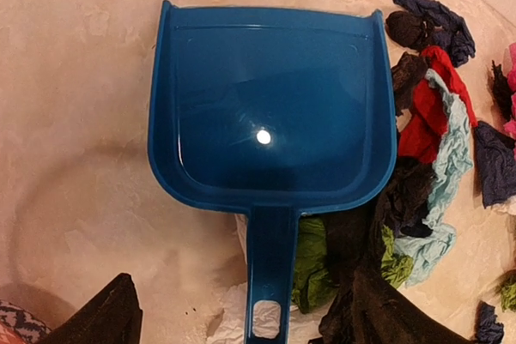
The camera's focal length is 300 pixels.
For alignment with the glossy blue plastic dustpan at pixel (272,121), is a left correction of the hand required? No.
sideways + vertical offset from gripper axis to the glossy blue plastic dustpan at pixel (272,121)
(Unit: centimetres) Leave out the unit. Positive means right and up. (1.5, 2.7)
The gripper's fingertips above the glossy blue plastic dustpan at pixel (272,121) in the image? No.
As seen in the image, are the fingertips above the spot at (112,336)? Yes.
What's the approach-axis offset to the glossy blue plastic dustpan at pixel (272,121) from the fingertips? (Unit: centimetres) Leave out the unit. 8.1
